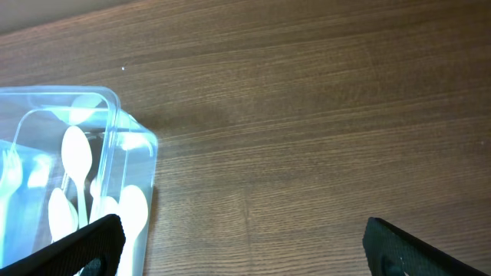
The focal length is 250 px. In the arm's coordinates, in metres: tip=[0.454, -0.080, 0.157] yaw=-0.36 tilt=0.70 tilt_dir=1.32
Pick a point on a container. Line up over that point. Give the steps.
Container: at (41, 110)
Going straight down, the gripper lands at: (258, 213)
Error right in the image ≈ -0.209 m
Error up in the image ≈ 0.096 m
Image right, in the arm's axes = (cos(yaw), sin(yaw)) = (cos(-0.36), sin(-0.36)) = (0.936, -0.352)
Image up, in the arm's axes = (-sin(yaw), cos(yaw)) = (0.352, 0.936)
Move = error right × image right + error up × image up = -0.209 × (0.936, -0.352) + 0.096 × (0.352, 0.936) = (-0.162, 0.163) m
New position = tip + move = (0.454, -0.080) + (-0.162, 0.163) = (0.292, 0.083) m
Distance to move = √((-0.162)² + 0.163²) = 0.230 m
Already lined up (within 0.02 m)? 0.230 ≥ 0.02, so no
